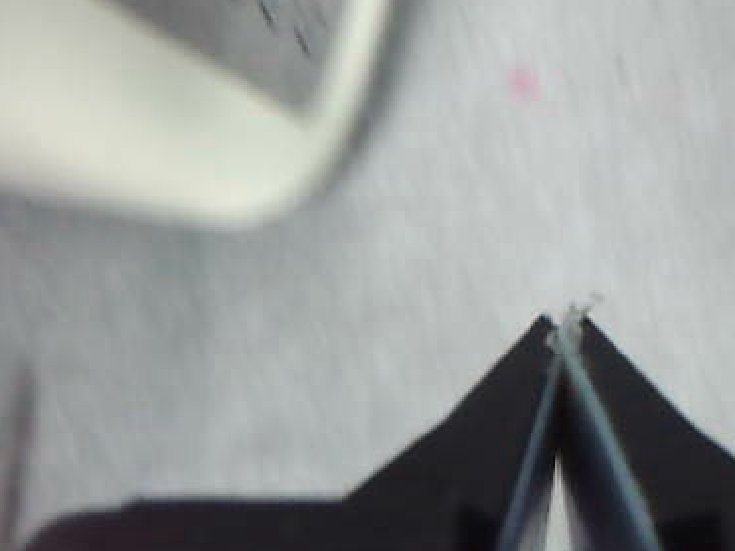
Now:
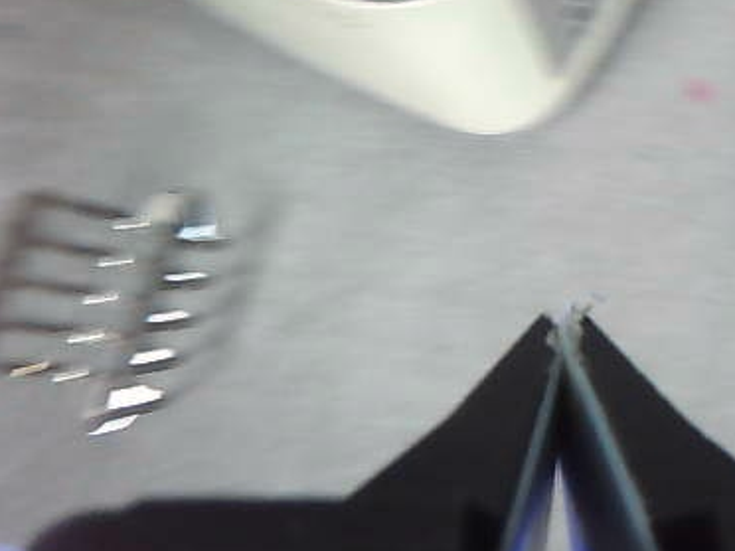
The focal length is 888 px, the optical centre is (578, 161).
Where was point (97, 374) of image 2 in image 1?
out of view
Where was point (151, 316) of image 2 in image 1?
out of view
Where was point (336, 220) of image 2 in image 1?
[106, 388]
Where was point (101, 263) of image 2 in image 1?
out of view
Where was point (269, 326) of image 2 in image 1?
out of view
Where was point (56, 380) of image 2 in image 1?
out of view
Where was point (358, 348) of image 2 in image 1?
out of view
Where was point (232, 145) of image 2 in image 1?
out of view
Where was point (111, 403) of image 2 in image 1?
out of view
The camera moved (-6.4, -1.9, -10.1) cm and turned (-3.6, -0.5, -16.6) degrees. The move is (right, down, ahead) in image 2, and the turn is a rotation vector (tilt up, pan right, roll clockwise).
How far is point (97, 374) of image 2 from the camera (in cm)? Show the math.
Same point in image 1: out of view, so can't triangulate
Depth by eye ≈ 42.1 cm
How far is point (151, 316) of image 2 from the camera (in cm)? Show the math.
Same point in image 1: out of view, so can't triangulate
Depth by eye ≈ 42.2 cm
